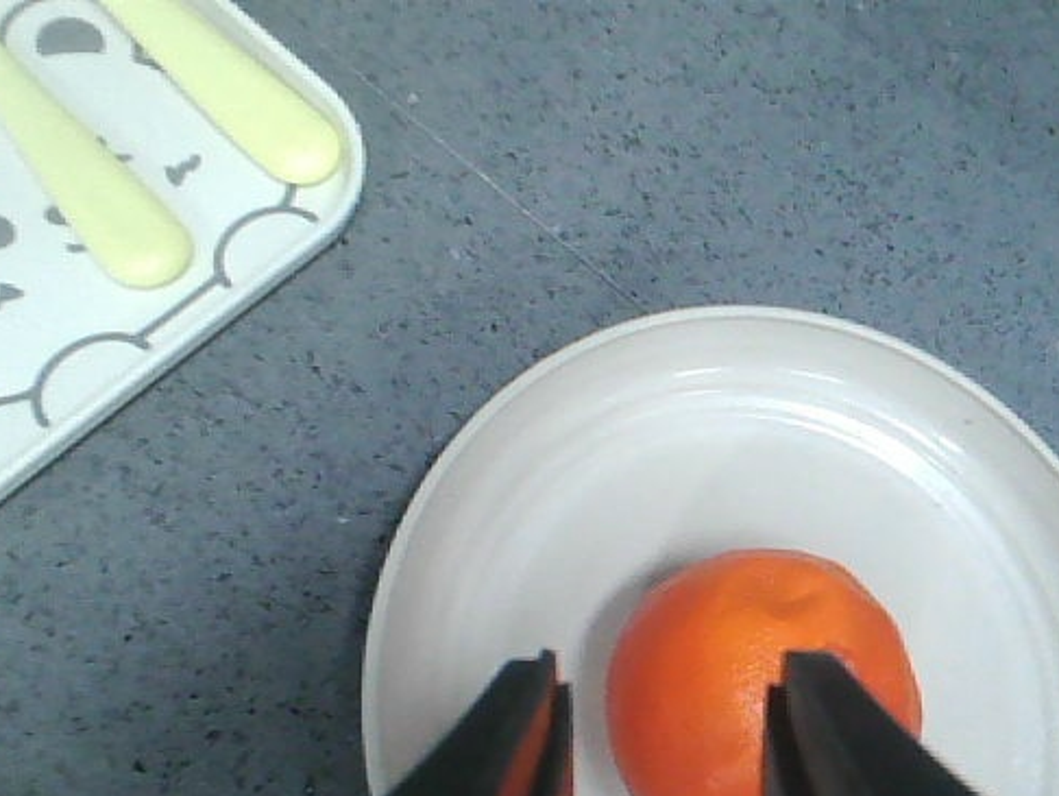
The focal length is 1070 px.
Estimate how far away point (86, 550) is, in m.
0.254
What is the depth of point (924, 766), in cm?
9.1
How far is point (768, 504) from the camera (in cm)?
29.7
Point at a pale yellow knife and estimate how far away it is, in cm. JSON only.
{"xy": [273, 125], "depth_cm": 29.3}
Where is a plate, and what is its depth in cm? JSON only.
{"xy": [691, 435], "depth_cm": 29.4}
